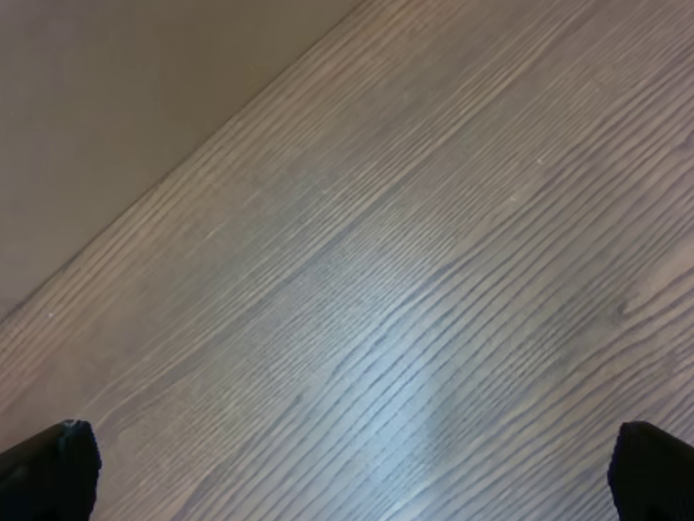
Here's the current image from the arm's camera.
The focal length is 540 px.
**So which is further, the spot at pixel 206,438 or the spot at pixel 9,117?**
The spot at pixel 206,438.

**i need the depth for the spot at pixel 342,374
[centimeters]**
46.5 centimetres.

**So how far away from us is the spot at pixel 267,269 in this picture? [centimeters]**
50.0 centimetres.

**What distance separates the spot at pixel 446,50 from the camera? [centimeters]**
51.5 centimetres.

**What is the distance between the camera and the spot at pixel 277,353? [centimeters]**
48.0 centimetres.

**Estimate, in the real 3D scene, the distance from the spot at pixel 267,269 to the spot at pixel 277,353. [centimeters]**
7.7 centimetres.

